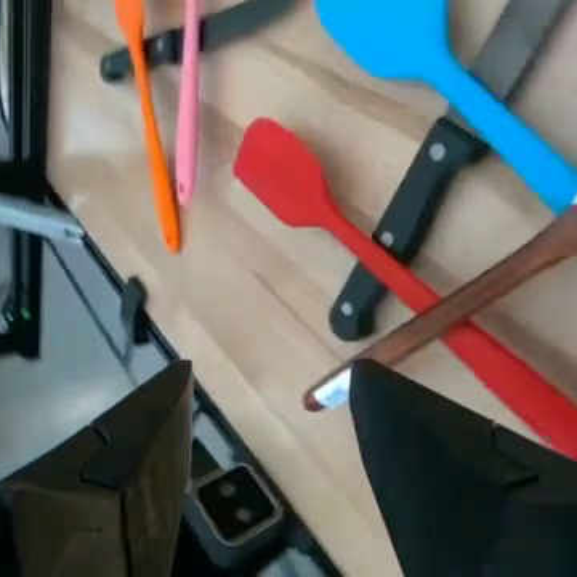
From the camera's view, can you rule out the red spatula seen at (x=276, y=169) being to the right of the black-handled knife seen at (x=454, y=149)?

yes

Suppose the red spatula seen at (x=276, y=169) and the blue spatula seen at (x=387, y=31) trade spots. Would the red spatula seen at (x=276, y=169) then be the one farther right in the image?

yes

I want a half-size crop that excludes the blue spatula seen at (x=387, y=31). Which half do I discard, left or right?

right

Which way does the black-handled knife seen at (x=454, y=149) travel if it's shoved inward, toward the photo's middle, left or right?

left

